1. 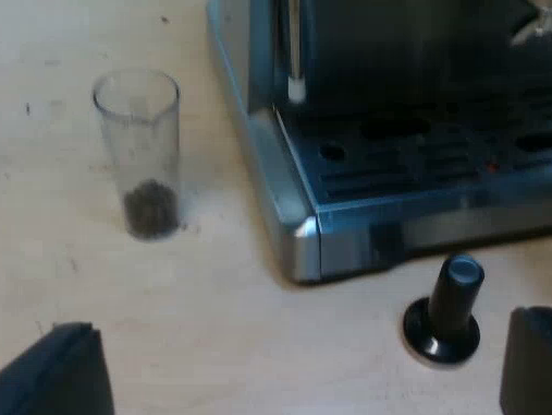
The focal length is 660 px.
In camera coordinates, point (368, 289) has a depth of 459 mm.
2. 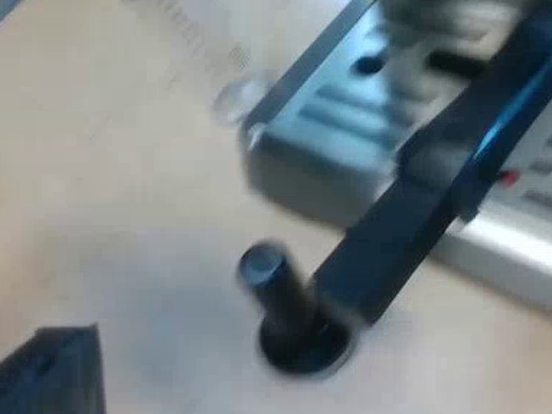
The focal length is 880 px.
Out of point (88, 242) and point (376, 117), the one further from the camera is point (88, 242).
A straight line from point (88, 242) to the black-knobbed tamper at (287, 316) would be 186 mm long.
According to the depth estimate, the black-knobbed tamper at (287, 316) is 415 mm from the camera.
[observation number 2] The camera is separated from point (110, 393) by 478 mm.
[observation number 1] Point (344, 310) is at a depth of 445 mm.
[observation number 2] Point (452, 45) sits 459 mm from the camera.
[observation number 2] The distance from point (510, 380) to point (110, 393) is 210 mm.
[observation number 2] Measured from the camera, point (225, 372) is 458 mm away.
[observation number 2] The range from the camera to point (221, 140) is 566 mm.
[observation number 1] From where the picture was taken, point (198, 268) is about 464 mm away.
